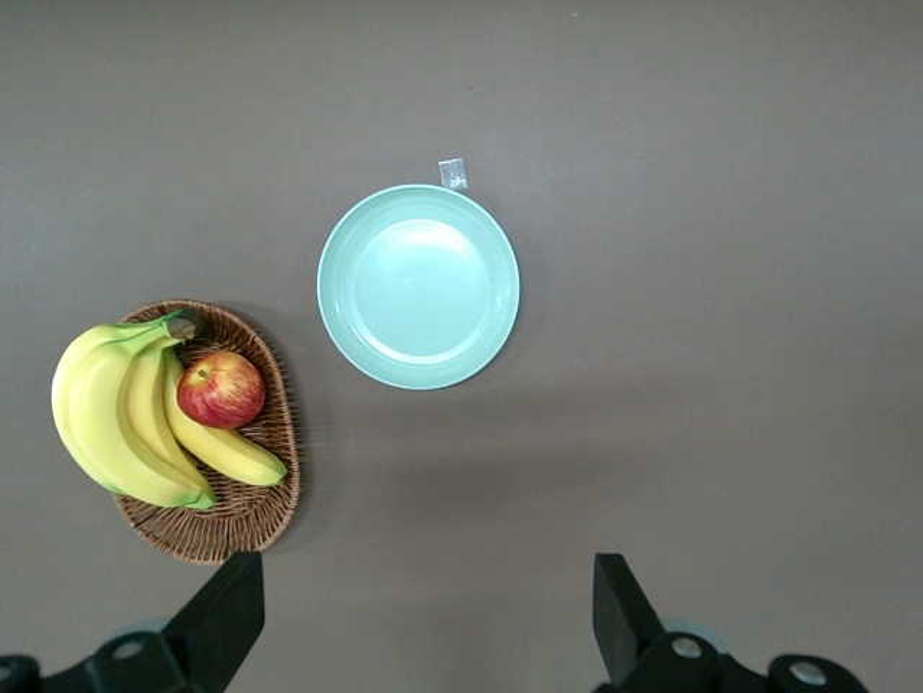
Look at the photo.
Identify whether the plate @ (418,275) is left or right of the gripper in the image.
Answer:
Left for the plate @ (418,275).
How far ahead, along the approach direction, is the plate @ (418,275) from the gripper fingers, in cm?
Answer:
It's 40.2 cm.
